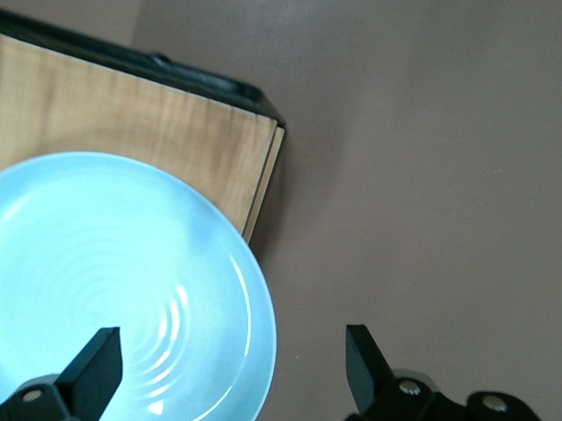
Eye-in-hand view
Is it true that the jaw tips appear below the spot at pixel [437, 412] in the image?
no
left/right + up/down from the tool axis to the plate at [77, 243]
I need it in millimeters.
left: 82 millimetres, up: 29 millimetres
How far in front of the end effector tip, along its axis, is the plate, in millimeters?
roughly 38 millimetres
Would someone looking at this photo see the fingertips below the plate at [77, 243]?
yes
